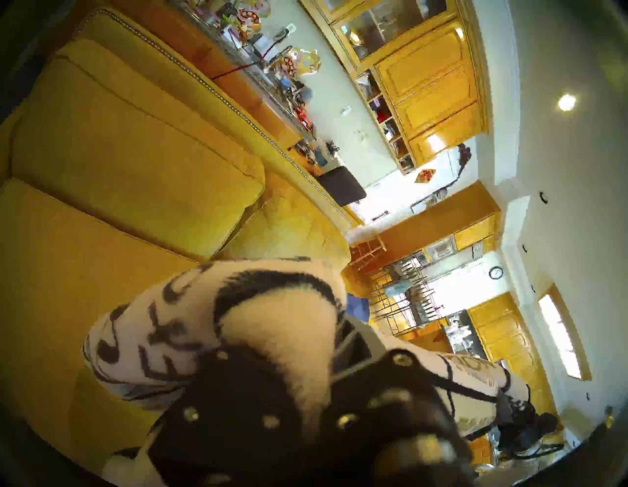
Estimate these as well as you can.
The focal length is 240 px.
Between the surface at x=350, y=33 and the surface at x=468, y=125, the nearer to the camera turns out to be the surface at x=350, y=33.
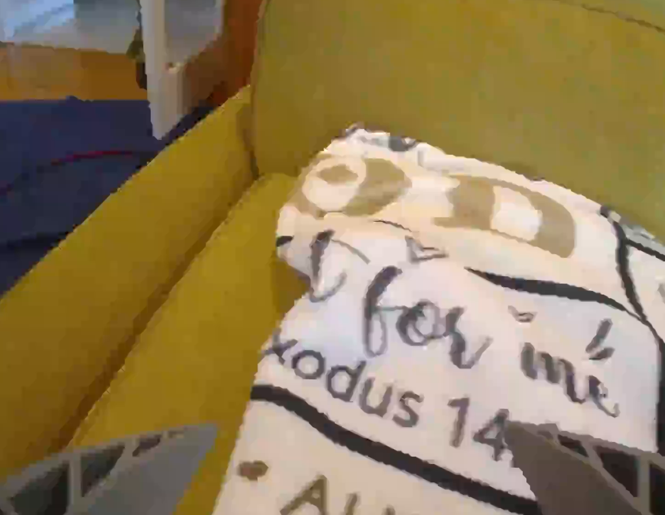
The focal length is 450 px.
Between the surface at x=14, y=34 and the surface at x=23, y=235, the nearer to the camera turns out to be the surface at x=23, y=235.
